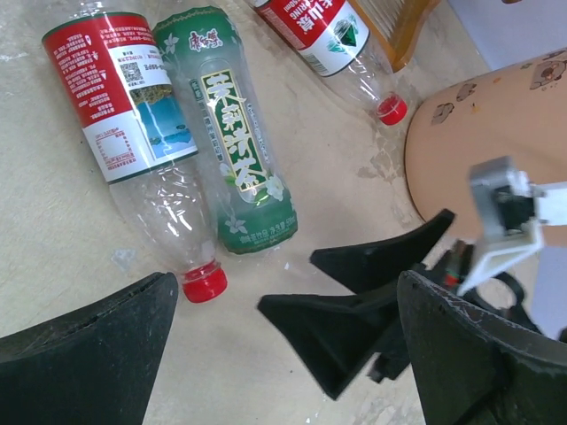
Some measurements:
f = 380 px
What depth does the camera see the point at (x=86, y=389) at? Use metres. 0.089 metres
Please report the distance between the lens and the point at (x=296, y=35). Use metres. 0.343 metres
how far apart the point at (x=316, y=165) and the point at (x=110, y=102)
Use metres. 0.220 metres
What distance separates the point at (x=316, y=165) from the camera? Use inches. 15.7 inches
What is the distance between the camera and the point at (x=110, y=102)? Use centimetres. 22.7 centimetres
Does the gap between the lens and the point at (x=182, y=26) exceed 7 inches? yep
